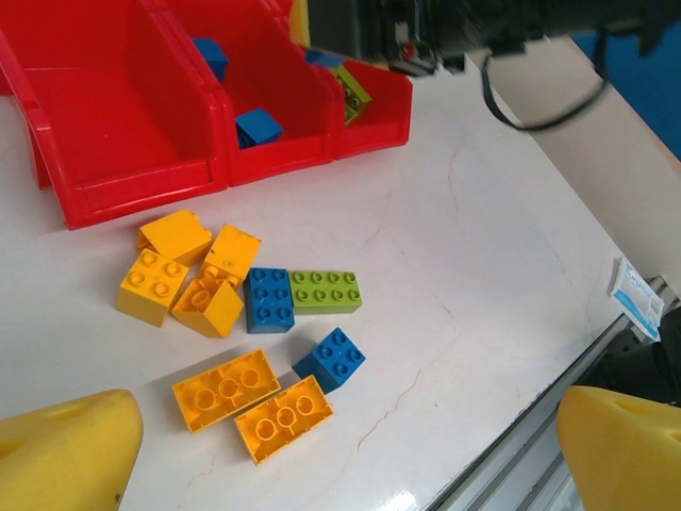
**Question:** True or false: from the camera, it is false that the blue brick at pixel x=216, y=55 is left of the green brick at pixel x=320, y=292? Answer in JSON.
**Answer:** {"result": "false"}

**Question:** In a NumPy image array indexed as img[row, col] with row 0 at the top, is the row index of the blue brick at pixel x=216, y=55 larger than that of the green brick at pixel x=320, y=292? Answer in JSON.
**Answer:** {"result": "no"}

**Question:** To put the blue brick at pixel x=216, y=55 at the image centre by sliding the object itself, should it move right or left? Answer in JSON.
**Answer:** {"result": "right"}

